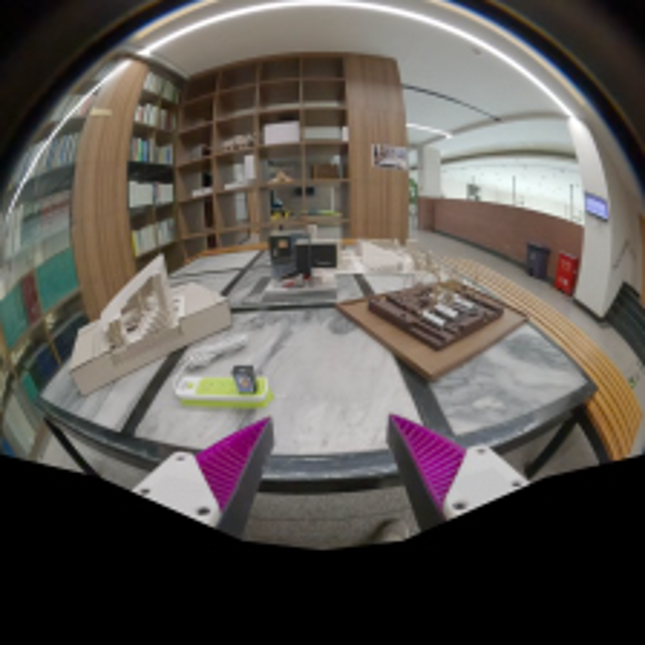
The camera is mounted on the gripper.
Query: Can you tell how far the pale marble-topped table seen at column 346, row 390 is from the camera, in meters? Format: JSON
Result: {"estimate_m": 0.486}
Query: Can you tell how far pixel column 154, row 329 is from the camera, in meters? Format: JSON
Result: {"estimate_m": 0.558}
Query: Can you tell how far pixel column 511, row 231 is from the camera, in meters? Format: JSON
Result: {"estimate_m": 3.891}
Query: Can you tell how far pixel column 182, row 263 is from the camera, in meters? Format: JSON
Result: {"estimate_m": 2.893}
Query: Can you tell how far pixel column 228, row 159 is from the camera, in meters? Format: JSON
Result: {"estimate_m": 2.563}
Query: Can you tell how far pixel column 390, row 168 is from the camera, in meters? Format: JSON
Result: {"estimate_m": 2.499}
